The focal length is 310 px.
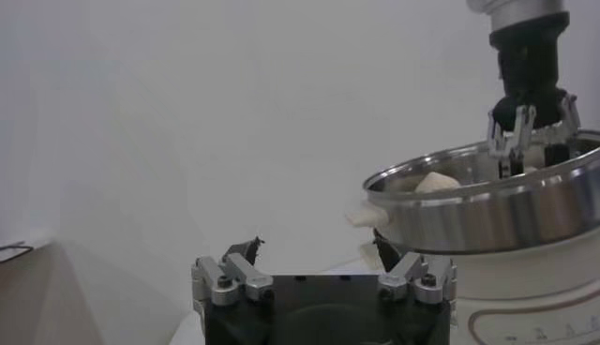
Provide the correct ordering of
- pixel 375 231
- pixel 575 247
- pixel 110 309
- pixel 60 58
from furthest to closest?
pixel 110 309, pixel 60 58, pixel 375 231, pixel 575 247

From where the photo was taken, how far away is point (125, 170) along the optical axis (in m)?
0.645

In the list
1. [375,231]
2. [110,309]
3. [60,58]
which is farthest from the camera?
[110,309]

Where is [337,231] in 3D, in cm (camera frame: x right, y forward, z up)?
(8.3, 72.3, -13.4)

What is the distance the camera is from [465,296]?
12.31 inches

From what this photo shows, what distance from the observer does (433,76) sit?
0.703 m

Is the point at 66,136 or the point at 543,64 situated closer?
the point at 543,64

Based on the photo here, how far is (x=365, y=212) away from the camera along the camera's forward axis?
1.259ft

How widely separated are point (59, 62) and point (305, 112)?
500 millimetres

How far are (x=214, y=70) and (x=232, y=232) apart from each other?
35.3 cm

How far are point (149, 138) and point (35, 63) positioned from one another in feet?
0.823

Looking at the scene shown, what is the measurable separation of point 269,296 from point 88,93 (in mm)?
662

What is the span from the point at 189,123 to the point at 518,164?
580mm

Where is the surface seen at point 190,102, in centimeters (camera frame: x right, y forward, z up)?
(-23.3, 64.7, 15.0)

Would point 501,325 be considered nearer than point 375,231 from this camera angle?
Yes

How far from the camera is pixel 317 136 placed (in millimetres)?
691

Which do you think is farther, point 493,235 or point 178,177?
point 178,177

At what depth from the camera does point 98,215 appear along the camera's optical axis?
64.8 centimetres

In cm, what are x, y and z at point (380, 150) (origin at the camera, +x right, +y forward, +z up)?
(18.1, 71.1, 5.4)

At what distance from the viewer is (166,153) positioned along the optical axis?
653mm

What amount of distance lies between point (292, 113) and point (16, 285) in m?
0.679

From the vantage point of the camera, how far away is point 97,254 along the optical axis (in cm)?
65.7

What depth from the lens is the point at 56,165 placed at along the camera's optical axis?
62.5 cm
